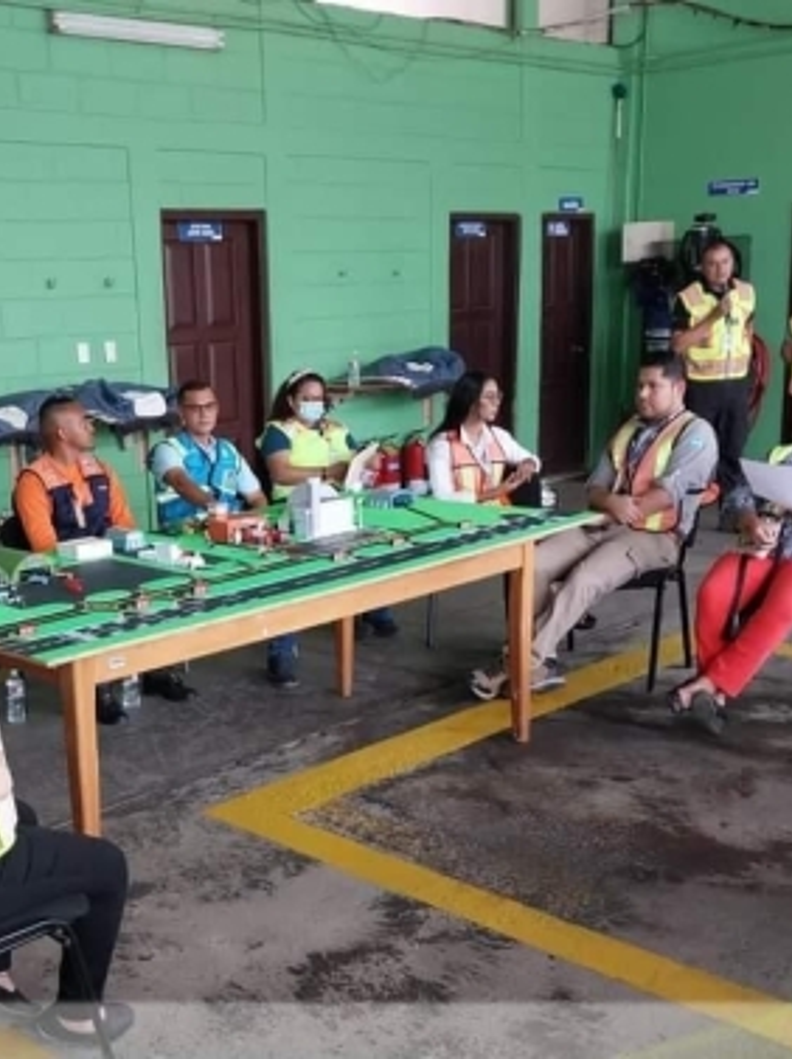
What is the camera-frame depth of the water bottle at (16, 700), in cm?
460.9
